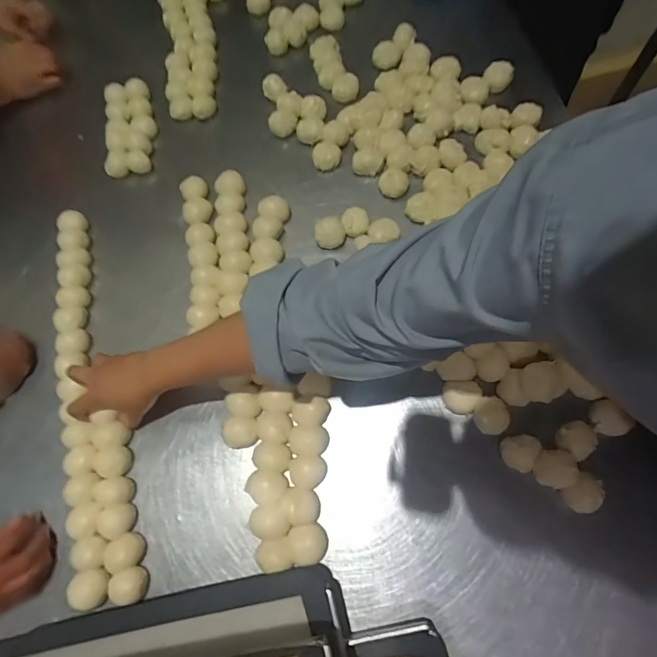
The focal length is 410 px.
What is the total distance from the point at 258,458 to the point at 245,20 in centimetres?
73.9

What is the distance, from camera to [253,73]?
2.302ft

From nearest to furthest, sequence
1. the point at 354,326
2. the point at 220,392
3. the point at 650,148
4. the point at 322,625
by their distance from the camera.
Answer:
1. the point at 650,148
2. the point at 354,326
3. the point at 322,625
4. the point at 220,392

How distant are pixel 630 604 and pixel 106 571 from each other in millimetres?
571

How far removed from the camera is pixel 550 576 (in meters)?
0.441

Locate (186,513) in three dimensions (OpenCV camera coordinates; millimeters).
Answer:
(-176, 229, 494)

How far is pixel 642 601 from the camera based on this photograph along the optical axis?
42.2 centimetres

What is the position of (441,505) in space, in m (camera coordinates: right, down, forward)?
(0.130, 0.204, 0.470)

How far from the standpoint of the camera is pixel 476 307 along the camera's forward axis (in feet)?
0.882

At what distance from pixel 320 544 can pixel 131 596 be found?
0.222 m

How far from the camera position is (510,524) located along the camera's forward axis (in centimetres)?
46.4

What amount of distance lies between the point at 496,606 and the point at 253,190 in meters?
0.635

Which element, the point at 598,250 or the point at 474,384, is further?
the point at 474,384

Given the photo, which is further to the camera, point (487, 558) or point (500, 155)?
point (500, 155)

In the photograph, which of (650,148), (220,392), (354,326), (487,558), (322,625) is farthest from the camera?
(220,392)

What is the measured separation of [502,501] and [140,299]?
56.6 cm

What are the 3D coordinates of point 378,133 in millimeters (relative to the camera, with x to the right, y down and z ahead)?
(74, -287, 615)

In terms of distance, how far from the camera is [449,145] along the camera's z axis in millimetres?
595

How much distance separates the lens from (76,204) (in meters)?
0.767

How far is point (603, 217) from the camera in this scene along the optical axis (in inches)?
7.71

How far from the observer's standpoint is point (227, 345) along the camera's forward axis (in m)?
0.413

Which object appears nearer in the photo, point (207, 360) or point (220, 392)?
point (207, 360)

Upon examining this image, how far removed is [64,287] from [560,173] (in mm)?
630
